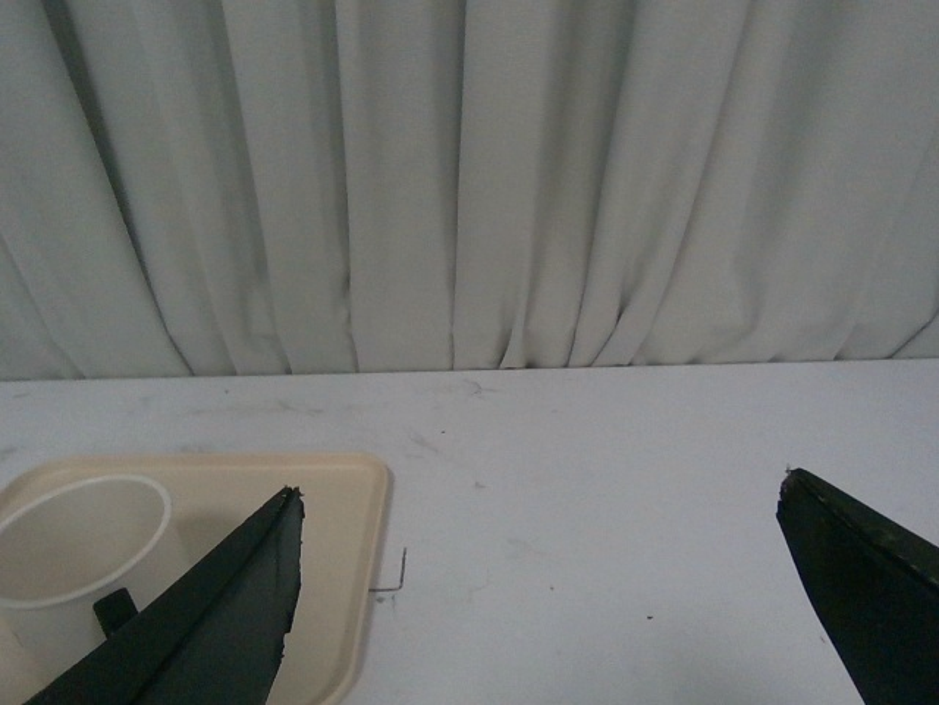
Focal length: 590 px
If I wanted my jaws lined up with the plate at 354,575, how far would I slide sideways? Reply in plain English.
Just about 8.7 cm left.
Vertically, in the gripper's view, how far is the plate at 354,575 from the jaws' center line? Reply in plain English.
Move 25.5 cm down.
I need the approach-axis distance from the fingertips to the plate at 354,575. Reply in plain English.
Around 19.3 cm to go.
